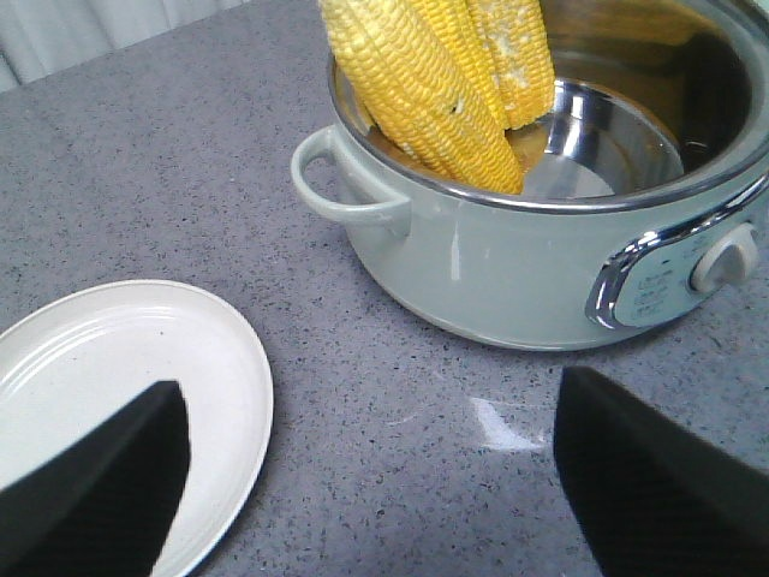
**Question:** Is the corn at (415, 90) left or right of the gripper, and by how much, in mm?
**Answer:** About 24 mm to the right, I think.

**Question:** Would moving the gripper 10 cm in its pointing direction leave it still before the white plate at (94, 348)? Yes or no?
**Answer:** yes

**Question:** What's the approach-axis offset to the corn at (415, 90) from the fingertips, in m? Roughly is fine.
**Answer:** About 0.18 m along the axis.

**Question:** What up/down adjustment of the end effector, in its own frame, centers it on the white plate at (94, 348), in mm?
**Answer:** Move 118 mm down.

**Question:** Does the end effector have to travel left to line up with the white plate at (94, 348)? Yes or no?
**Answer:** yes

